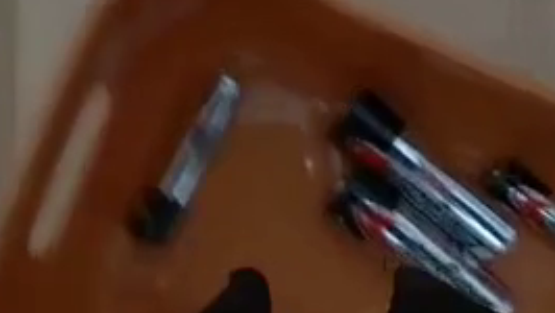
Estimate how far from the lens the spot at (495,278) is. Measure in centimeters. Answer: 16.1 cm
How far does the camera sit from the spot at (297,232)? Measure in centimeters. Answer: 16.4 cm
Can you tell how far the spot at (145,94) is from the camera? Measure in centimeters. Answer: 14.6 cm
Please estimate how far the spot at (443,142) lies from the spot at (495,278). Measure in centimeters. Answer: 3.5 cm
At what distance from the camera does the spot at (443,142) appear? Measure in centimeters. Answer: 15.9 cm
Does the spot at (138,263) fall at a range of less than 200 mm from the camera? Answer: yes
